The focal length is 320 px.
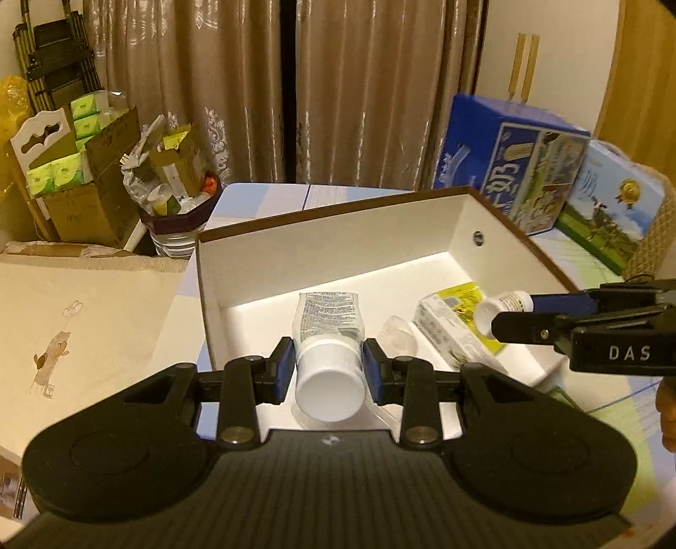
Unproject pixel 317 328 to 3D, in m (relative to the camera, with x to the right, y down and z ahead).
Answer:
(-0.006, 0.029, 0.149)

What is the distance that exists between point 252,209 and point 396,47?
1.105m

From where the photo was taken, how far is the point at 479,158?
355mm

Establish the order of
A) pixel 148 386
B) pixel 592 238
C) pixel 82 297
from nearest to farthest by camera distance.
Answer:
1. pixel 148 386
2. pixel 592 238
3. pixel 82 297

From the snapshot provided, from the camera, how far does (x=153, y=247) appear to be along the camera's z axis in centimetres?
100.5

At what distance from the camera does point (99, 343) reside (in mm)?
600

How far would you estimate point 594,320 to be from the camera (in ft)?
0.336

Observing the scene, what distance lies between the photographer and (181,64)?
111.8 cm

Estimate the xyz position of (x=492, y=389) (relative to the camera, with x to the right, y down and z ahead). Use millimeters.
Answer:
(49, 37, 82)

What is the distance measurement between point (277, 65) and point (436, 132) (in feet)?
2.510

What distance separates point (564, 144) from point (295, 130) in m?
1.228

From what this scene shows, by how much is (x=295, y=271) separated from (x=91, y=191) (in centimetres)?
80.5

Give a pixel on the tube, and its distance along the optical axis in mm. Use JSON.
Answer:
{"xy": [328, 321], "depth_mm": 155}

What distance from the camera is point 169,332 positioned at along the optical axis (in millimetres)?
334

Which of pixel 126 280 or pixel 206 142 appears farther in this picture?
pixel 206 142

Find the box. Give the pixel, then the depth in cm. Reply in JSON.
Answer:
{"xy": [338, 237], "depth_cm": 35.1}

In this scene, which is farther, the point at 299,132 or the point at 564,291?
the point at 299,132

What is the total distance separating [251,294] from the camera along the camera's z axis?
0.364 m

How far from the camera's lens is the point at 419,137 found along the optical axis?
1.314 metres
